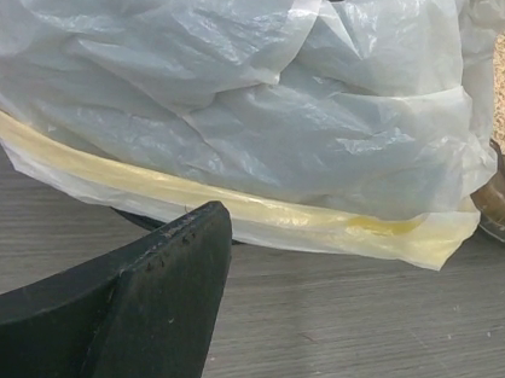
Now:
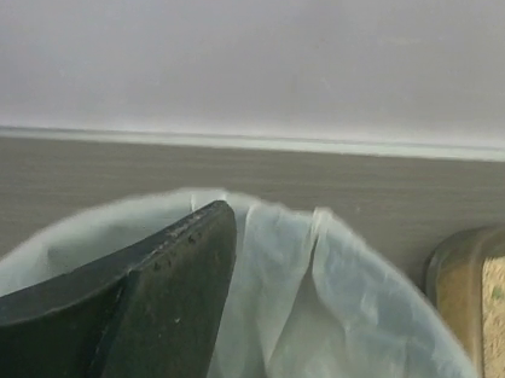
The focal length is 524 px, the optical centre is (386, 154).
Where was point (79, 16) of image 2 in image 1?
out of view
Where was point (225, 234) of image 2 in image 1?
on the gripper
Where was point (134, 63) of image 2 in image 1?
out of view
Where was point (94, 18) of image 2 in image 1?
out of view
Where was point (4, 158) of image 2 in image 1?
out of view
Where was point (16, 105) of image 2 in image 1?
out of view
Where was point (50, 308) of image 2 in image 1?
on the gripper
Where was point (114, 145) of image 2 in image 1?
out of view
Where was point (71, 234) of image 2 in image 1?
out of view
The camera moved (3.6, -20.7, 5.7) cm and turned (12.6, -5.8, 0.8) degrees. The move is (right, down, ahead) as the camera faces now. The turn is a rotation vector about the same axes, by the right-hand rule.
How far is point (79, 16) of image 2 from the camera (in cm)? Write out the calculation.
In image 1: out of view, so can't triangulate
Depth ≈ 43.3 cm
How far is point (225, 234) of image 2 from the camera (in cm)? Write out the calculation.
In image 1: it moves with the camera, so can't triangulate
Depth ≈ 14.0 cm
